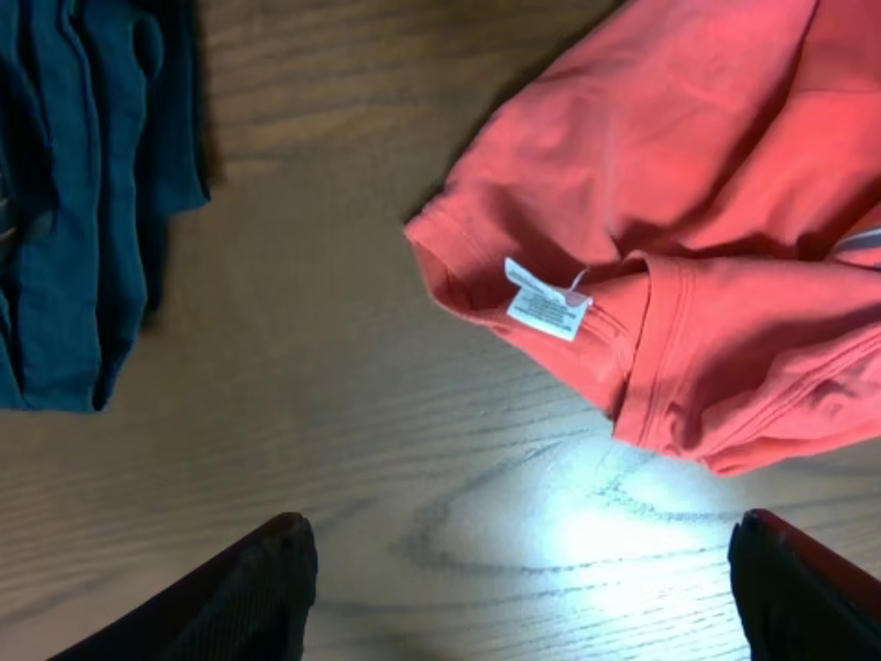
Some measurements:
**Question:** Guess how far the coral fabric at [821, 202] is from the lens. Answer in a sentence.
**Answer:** The image puts the coral fabric at [821, 202] at a depth of 28.7 cm.

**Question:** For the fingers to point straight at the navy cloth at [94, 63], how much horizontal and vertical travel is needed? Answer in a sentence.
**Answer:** For a straight-on approach to the navy cloth at [94, 63], shift the end effector 17.4 cm to the left and 6.5 cm up.

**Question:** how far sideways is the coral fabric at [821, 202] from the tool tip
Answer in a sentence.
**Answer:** For the fingers to line up with the coral fabric at [821, 202], the hand should shift 14.4 cm to the right.

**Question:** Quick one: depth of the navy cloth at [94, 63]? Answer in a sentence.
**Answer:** In camera coordinates, the navy cloth at [94, 63] has a depth of 23.9 cm.

